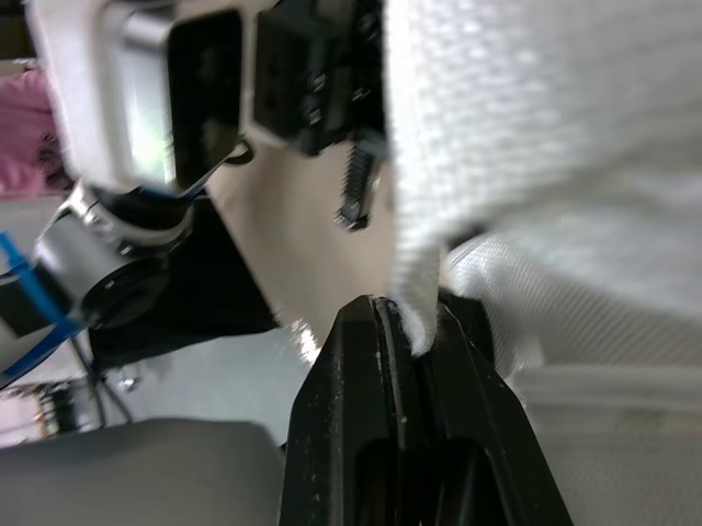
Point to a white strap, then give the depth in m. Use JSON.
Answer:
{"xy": [411, 322], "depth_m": 0.070}

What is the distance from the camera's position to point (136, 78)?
0.311 feet

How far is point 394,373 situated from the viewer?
2.53 inches

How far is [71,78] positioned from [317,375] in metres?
0.089

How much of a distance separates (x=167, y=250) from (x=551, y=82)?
263 mm

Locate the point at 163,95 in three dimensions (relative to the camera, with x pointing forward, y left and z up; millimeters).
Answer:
(96, 42, 38)

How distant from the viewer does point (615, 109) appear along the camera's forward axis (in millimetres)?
77

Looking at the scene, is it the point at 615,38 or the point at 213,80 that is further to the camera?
the point at 213,80

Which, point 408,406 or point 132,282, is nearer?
point 408,406

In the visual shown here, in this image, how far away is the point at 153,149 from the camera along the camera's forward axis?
103 mm

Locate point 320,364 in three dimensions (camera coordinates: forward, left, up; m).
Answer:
(0.067, 0.005, -0.015)

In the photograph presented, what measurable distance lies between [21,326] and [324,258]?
18.8cm

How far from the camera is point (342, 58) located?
0.129m

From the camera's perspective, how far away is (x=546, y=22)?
74 millimetres

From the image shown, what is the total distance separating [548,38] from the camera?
74 millimetres

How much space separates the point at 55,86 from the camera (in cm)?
10.1

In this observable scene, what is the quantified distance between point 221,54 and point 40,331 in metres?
0.236
